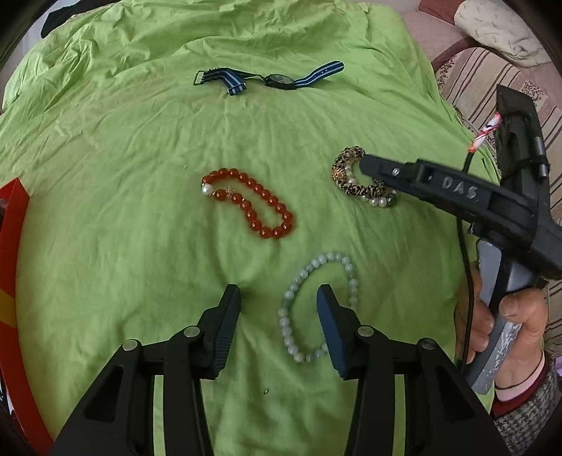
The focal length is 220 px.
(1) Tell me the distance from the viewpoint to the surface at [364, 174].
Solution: In this image, the depth of the surface at [364, 174] is roughly 16.8 centimetres.
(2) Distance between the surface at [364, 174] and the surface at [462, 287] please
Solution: Taking depth into account, the surface at [364, 174] and the surface at [462, 287] are 14.4 centimetres apart.
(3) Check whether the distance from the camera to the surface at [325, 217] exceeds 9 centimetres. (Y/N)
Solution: Y
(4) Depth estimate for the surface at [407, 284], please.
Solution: The camera is separated from the surface at [407, 284] by 14.1 centimetres.
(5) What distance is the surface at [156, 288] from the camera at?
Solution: The surface at [156, 288] has a depth from the camera of 10.3 centimetres.
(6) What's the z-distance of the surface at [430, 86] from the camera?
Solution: The surface at [430, 86] appears at a camera distance of 33.4 centimetres.
